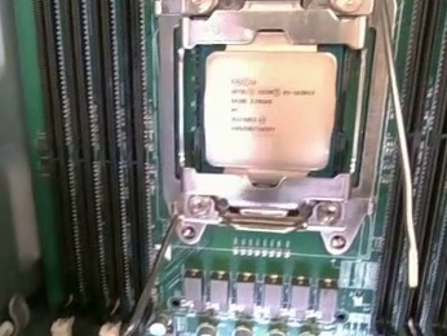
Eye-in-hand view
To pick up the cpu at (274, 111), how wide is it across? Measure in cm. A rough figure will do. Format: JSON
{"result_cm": 4}
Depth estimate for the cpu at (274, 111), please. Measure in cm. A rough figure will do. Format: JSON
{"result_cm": 17}
